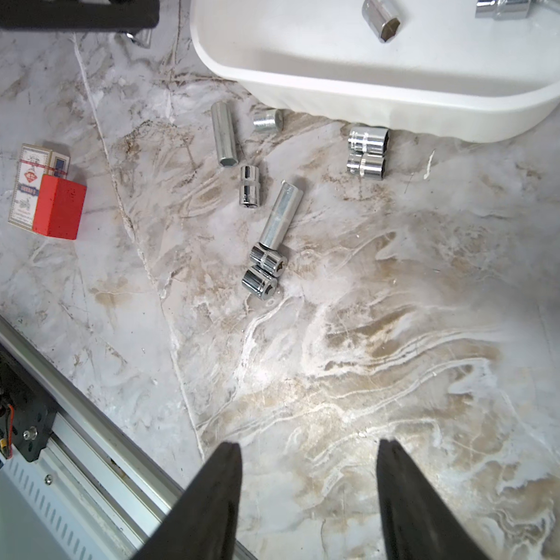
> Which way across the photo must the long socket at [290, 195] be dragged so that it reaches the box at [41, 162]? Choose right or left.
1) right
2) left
2
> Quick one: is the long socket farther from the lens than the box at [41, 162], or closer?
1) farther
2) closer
2
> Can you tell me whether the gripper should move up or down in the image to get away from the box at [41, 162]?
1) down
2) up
1
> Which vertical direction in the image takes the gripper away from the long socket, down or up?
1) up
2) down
2
